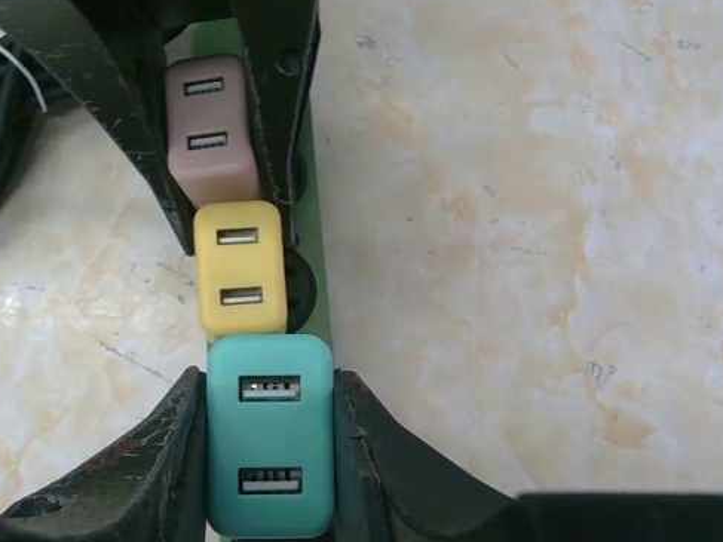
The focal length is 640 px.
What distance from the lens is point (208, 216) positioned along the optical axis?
0.189 m

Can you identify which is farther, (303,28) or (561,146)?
(561,146)

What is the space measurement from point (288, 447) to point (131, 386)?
14.8 centimetres

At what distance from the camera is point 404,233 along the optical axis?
27.4cm

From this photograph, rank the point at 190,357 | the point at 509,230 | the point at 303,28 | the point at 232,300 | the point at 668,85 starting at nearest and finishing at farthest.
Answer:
the point at 303,28 → the point at 232,300 → the point at 190,357 → the point at 509,230 → the point at 668,85

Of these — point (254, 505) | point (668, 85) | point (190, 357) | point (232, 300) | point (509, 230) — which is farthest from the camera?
point (668, 85)

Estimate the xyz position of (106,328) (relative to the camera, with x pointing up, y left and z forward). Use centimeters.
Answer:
(-2.4, 10.4, 25.2)

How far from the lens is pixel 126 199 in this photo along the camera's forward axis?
0.865 ft

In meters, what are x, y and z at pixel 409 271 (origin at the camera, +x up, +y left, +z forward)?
(0.000, -0.019, 0.272)

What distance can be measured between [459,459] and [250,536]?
0.152 m

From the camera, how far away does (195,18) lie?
0.682 feet

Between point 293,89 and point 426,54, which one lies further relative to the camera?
point 426,54

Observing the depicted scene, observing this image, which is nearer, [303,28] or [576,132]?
[303,28]

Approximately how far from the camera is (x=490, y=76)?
0.293m

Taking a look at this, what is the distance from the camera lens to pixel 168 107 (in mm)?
194

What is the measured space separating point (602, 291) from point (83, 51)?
0.219 m

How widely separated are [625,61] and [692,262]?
9.4cm

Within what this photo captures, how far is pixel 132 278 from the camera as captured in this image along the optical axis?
25.8 cm

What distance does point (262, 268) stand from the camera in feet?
0.613

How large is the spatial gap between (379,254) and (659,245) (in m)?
0.120

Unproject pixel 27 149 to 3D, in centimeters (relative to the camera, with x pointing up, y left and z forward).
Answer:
(5.2, 14.3, 26.4)

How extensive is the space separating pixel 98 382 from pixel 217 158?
116 mm

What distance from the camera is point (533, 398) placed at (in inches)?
10.52
